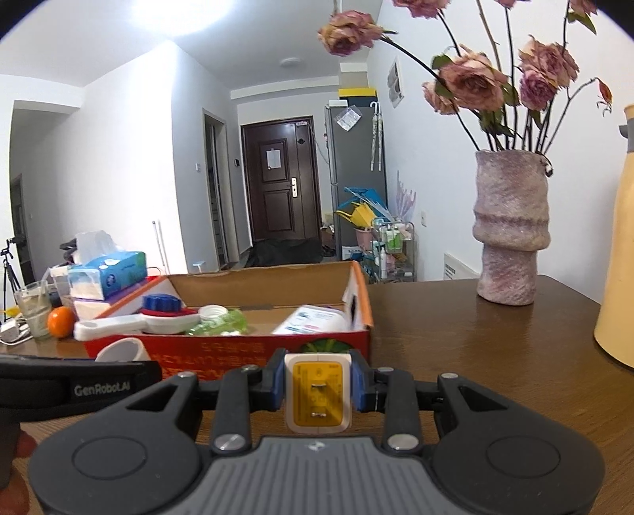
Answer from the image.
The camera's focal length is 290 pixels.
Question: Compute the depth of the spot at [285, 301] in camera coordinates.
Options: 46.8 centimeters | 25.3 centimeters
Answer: 46.8 centimeters

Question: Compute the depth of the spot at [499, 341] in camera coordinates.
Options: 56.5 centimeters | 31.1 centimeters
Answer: 31.1 centimeters

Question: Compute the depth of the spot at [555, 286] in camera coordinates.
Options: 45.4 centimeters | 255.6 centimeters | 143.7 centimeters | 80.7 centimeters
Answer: 45.4 centimeters

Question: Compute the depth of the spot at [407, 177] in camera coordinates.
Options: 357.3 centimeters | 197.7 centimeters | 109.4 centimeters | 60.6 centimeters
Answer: 197.7 centimeters

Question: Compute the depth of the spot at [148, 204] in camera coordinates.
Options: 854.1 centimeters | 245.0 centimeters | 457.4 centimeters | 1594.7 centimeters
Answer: 245.0 centimeters

